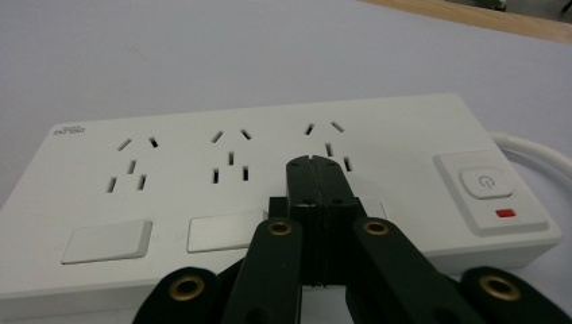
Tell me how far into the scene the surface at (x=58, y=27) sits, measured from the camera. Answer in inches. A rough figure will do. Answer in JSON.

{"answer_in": 11}

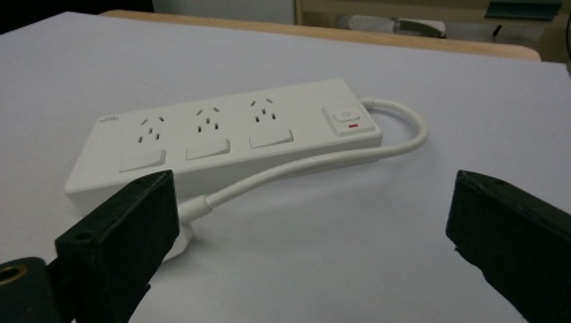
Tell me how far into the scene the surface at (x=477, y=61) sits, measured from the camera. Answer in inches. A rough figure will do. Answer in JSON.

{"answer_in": 12}

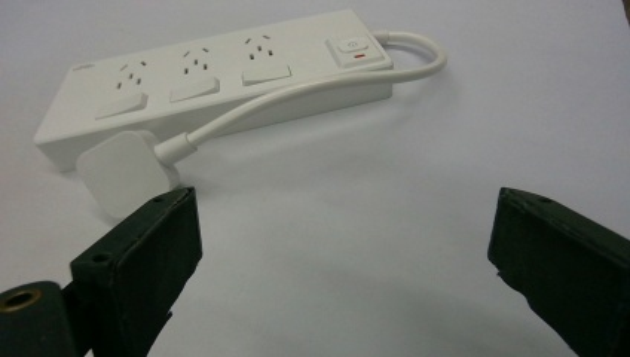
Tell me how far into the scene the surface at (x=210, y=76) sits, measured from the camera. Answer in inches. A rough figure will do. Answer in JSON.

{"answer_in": 8}

